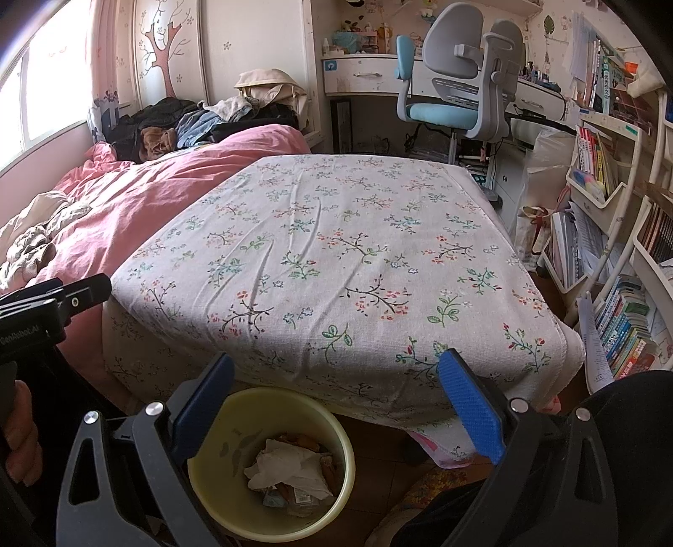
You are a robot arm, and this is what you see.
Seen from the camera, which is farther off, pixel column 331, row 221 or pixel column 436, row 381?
pixel column 331, row 221
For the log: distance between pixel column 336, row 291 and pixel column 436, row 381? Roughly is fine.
11cm
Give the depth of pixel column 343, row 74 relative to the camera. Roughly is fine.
93cm
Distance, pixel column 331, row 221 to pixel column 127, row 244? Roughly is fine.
33cm
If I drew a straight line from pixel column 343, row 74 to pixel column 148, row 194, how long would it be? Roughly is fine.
106cm
